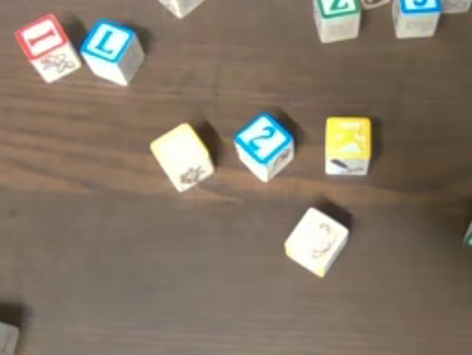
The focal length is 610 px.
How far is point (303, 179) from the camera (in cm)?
43.3
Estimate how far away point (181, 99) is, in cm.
45.2
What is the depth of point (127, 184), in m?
0.430
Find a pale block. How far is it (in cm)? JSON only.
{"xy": [314, 244], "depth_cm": 38.7}
